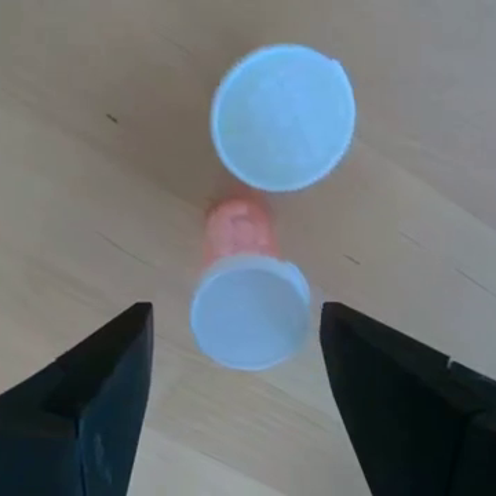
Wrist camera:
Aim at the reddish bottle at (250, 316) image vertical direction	up
